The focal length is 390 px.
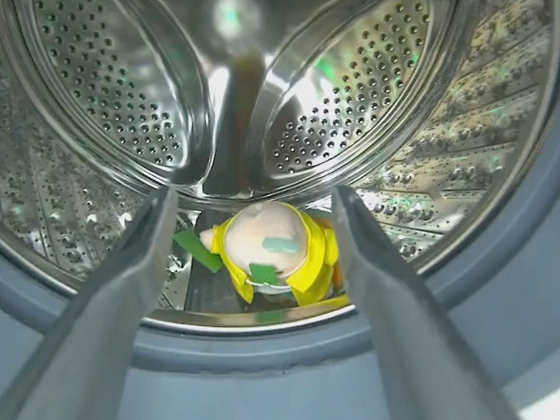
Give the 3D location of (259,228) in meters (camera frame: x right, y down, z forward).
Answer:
(-0.018, 0.016, 0.331)

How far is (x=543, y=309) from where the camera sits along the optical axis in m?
0.177

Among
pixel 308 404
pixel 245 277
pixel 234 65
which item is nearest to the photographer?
pixel 308 404

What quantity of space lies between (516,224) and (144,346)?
22.8 centimetres

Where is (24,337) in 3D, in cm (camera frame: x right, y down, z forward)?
(-13.9, 6.9, 20.7)

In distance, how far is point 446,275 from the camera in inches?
9.09

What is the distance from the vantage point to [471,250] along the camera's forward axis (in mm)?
222

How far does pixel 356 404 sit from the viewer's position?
218mm

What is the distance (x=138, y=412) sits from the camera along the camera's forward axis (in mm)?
219

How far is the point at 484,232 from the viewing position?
215 mm

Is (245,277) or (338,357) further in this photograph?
(245,277)

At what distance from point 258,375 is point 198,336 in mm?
52

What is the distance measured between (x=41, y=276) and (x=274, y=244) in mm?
169

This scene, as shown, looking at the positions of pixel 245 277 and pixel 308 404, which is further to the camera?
pixel 245 277

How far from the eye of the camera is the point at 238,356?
265 mm

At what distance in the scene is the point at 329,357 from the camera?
0.258 metres

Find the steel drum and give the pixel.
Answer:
(113,74)

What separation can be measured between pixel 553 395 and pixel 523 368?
0.033 meters
